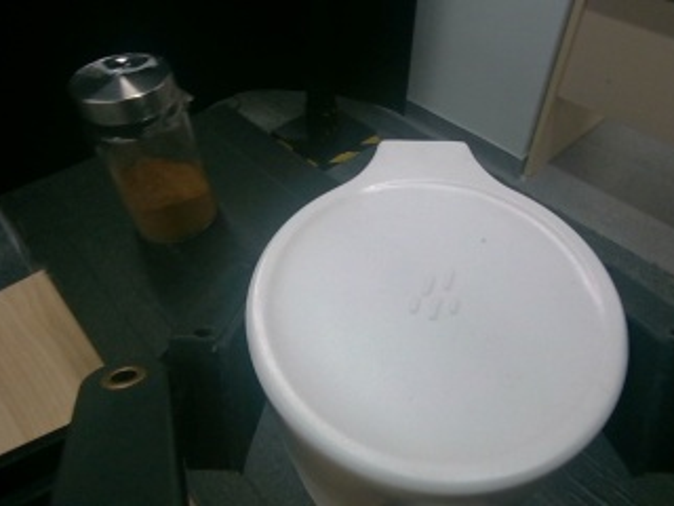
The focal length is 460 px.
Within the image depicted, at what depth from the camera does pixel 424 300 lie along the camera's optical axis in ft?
0.254

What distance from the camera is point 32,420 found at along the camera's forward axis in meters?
0.565

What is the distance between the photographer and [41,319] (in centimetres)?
66.8

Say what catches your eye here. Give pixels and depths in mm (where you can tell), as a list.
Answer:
- spice jar [146, 159]
- white lid [437, 317]: 75 mm

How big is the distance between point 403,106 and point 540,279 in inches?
76.78

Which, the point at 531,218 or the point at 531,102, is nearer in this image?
the point at 531,218

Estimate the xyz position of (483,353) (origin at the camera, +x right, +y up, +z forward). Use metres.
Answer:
(0.023, -0.016, 0.070)

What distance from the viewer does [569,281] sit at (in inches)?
3.01

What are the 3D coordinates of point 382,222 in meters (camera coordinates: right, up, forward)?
(0.009, 0.006, 0.088)

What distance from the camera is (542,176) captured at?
5.797ft

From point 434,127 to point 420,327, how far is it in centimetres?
198.6

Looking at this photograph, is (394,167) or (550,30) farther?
(550,30)

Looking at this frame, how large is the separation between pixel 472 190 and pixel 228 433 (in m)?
0.063

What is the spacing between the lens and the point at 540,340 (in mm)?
70

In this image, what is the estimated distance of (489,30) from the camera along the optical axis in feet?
4.957

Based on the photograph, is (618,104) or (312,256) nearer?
(312,256)

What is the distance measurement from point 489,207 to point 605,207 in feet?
5.988

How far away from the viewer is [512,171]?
5.805 ft
